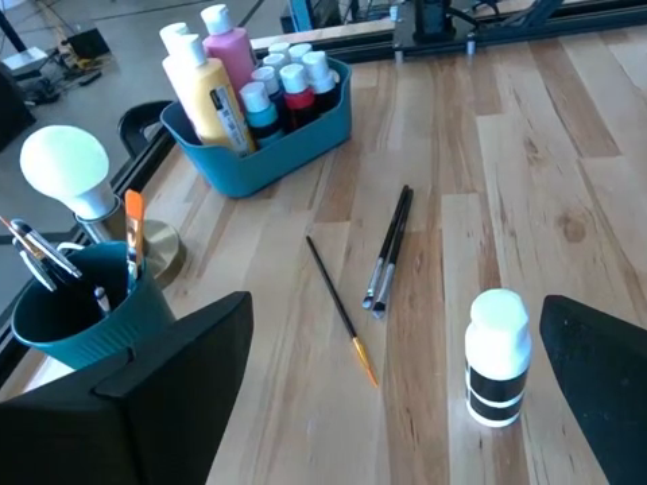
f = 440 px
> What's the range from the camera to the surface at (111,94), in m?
3.299 metres
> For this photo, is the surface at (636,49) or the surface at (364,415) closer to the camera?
the surface at (364,415)
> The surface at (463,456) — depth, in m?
0.252 metres
